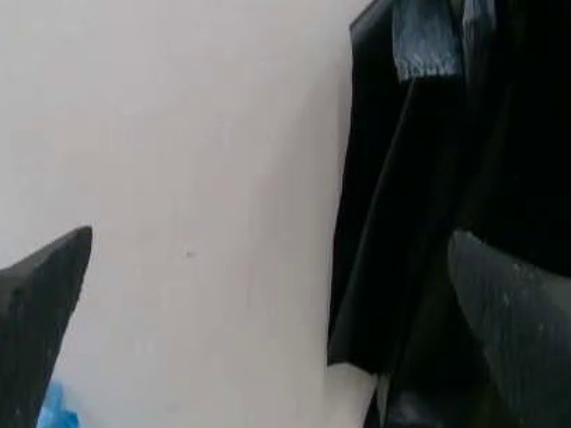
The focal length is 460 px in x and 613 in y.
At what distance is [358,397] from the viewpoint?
21.85 inches

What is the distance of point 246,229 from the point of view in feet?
1.680

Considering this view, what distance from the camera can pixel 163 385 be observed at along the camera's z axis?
53.4 centimetres

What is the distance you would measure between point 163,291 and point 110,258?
6.7 centimetres

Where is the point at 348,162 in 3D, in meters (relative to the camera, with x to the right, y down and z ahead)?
(0.061, -0.038, 0.467)

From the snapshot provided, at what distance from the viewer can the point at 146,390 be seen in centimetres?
53.3

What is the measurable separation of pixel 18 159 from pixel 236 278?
0.264 meters

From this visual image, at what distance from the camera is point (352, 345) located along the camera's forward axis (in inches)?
20.08

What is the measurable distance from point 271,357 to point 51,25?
36.8 centimetres

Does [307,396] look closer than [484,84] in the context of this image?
No

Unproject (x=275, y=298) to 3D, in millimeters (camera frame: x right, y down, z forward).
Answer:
(-12, 74, 527)

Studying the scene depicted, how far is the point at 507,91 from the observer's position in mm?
429

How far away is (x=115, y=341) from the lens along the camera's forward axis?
0.521 meters

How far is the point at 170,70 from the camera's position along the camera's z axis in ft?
1.567

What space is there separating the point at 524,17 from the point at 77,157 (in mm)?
442

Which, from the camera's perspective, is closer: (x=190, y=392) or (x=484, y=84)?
(x=484, y=84)

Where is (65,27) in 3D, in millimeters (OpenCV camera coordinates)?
(-231, -147, 460)

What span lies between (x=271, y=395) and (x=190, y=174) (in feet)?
0.726

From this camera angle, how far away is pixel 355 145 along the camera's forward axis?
1.511ft

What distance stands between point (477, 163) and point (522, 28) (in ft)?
0.302
